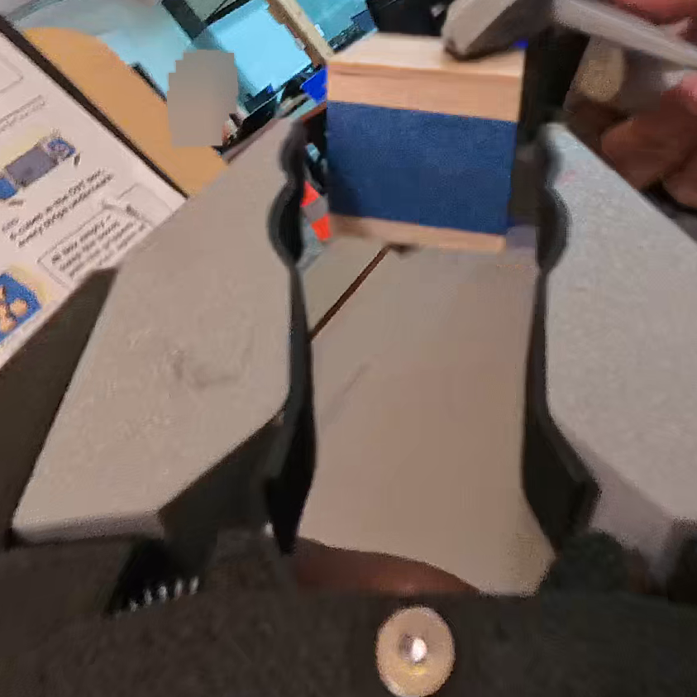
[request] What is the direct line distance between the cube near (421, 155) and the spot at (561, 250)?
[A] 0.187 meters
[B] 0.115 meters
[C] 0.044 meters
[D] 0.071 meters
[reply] C
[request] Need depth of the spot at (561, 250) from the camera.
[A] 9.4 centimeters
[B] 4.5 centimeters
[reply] A
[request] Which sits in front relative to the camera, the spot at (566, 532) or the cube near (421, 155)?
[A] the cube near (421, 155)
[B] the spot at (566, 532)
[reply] B
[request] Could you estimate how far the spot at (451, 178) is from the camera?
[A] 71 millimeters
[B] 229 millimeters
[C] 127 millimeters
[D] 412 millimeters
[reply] C
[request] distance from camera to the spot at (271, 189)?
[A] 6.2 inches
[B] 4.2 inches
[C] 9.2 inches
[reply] B
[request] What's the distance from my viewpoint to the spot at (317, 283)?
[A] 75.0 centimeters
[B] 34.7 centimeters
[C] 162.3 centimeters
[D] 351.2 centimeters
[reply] A
